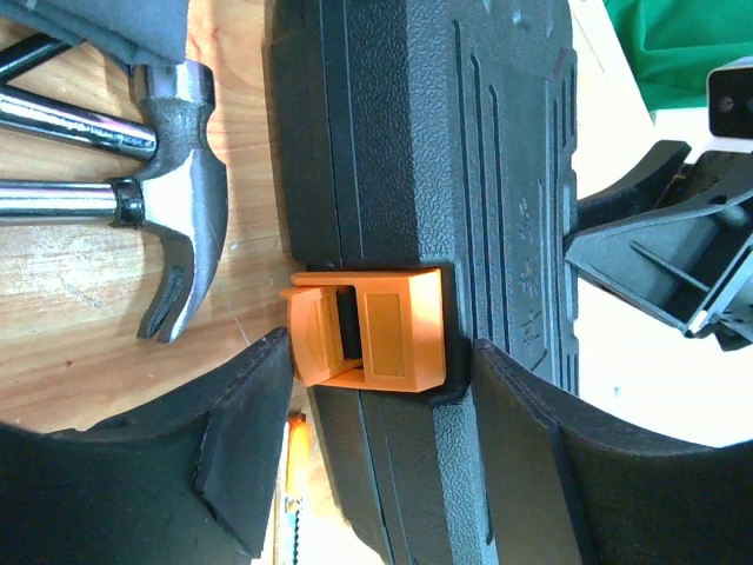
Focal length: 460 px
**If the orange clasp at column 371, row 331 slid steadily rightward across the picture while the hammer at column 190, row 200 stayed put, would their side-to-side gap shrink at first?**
No.

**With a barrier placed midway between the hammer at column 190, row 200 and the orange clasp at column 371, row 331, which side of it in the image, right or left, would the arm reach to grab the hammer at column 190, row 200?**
Left.

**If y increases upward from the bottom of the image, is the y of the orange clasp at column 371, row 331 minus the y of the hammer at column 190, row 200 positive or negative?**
Negative.

